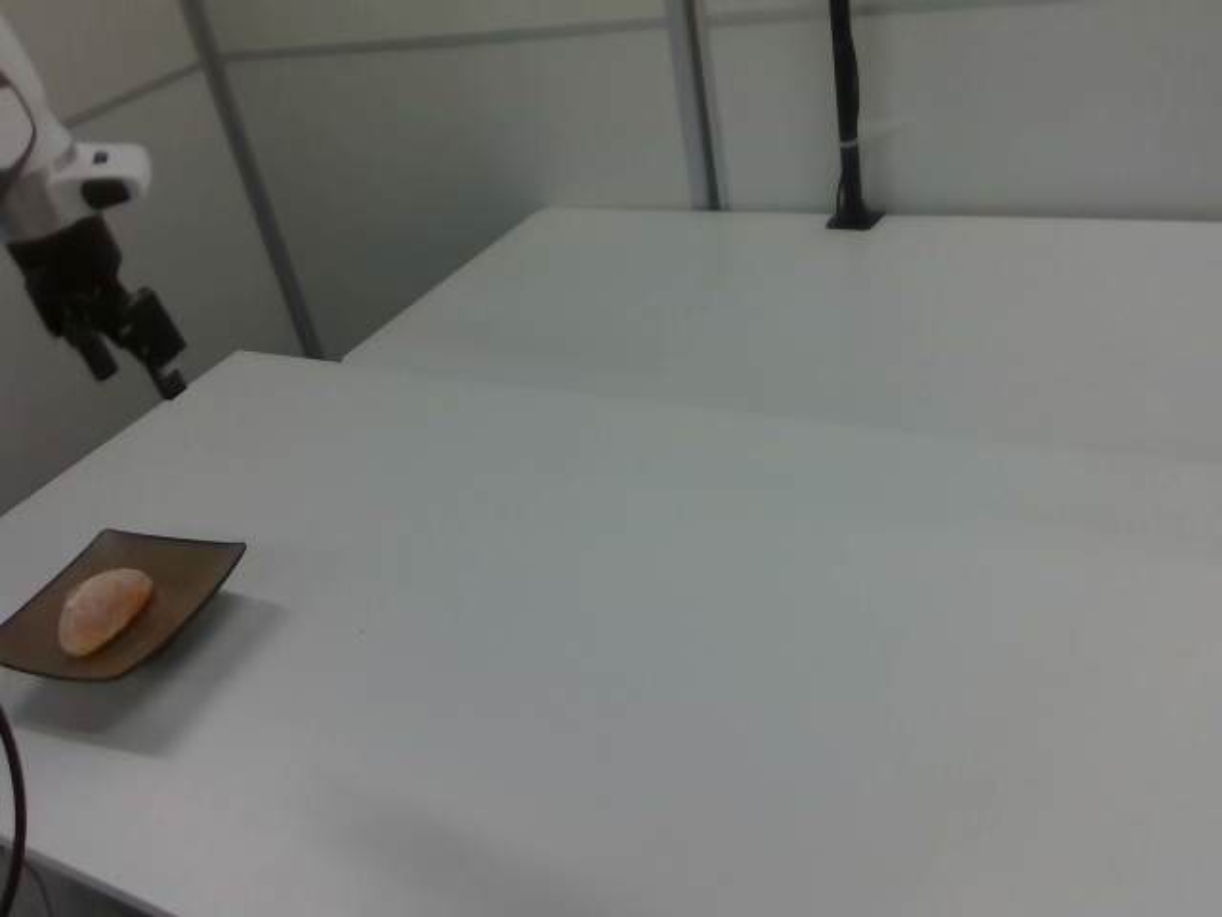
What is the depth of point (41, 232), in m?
0.87
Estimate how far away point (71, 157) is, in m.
0.87
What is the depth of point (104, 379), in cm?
102.9
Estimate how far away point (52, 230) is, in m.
0.88
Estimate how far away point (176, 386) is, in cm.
97.8
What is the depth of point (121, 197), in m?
0.88
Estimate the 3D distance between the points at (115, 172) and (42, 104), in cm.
6.7
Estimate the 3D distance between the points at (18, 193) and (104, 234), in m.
0.08
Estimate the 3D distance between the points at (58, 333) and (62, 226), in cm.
14.8
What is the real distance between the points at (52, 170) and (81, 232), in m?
0.05
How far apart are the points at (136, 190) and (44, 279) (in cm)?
10.5
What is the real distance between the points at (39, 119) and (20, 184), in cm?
4.9
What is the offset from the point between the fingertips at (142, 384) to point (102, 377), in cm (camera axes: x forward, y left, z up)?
1.5, 4.2, 0.8
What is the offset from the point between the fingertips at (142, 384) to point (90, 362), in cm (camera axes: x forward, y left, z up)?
0.2, 4.6, 2.0
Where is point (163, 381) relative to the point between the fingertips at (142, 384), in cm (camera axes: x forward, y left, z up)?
-4.2, -3.5, 0.1
